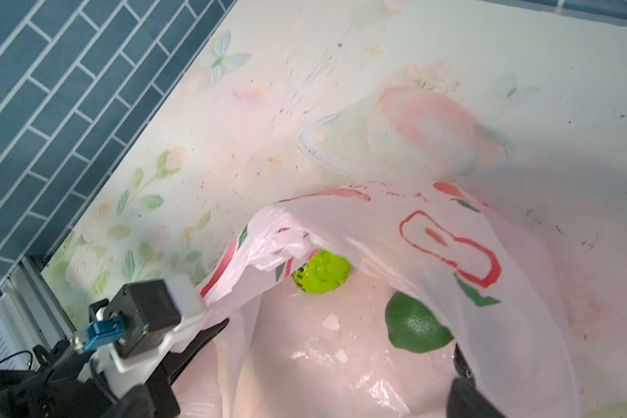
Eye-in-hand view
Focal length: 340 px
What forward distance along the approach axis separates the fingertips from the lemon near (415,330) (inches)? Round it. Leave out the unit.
7
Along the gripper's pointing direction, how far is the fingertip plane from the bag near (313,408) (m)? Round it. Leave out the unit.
0.18
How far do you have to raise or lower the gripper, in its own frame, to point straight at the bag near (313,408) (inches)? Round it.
11 down
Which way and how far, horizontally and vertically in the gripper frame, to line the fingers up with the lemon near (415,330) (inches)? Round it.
5 to the right / 6 down
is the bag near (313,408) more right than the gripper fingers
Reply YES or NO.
YES
